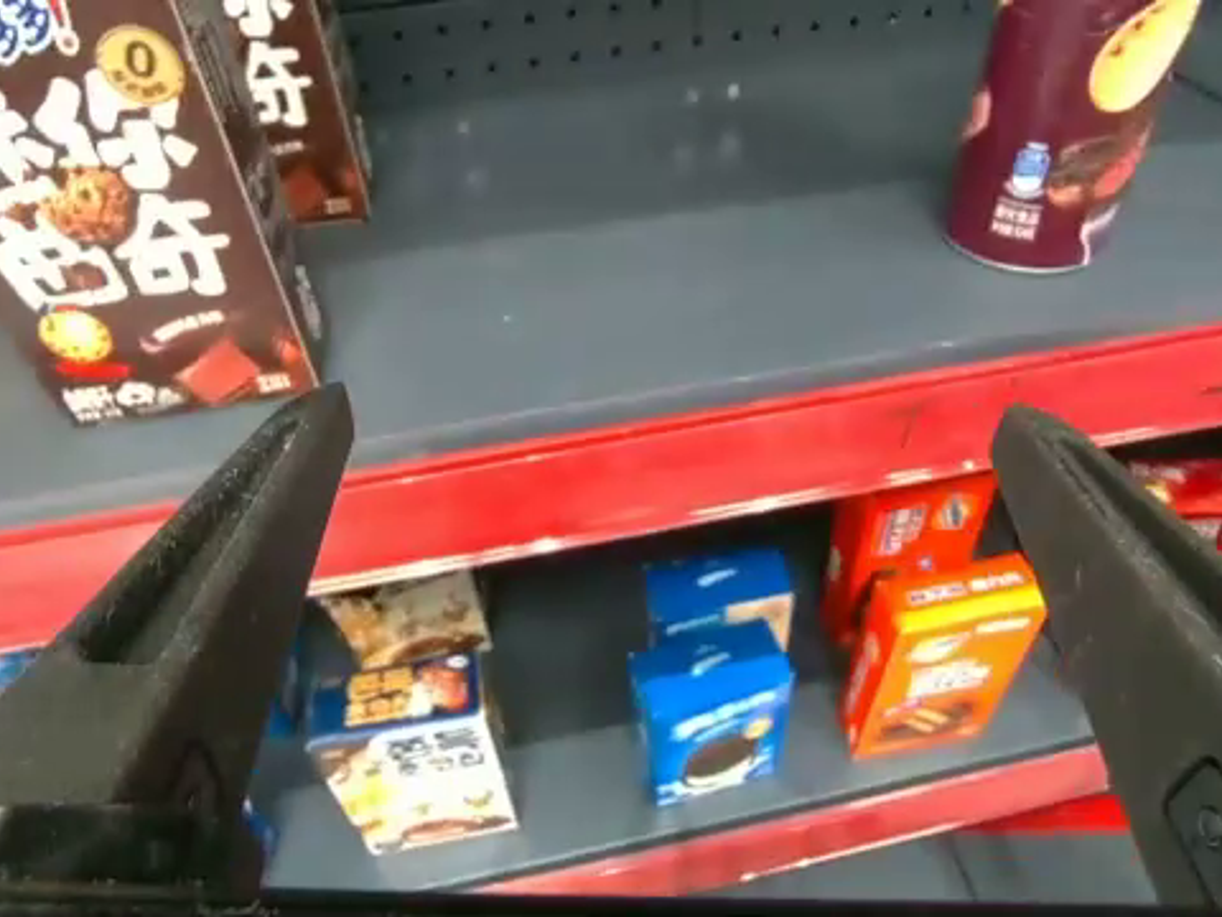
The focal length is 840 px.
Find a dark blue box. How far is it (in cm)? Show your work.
Position in the image: (711, 678)
Edges: (642, 724), (787, 697)
Apparent span = sqrt((787 - 642)^2 + (724 - 697)^2) = 147 px
Actual span: about 9.8 cm
Distance from the camera = focal length * actual span / apparent span = 840 * 9.8 / 147 = 56.0 cm
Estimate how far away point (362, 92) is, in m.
0.48
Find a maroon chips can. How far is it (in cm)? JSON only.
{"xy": [54, 110], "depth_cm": 21.9}
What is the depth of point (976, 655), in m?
0.54
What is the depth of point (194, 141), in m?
0.23
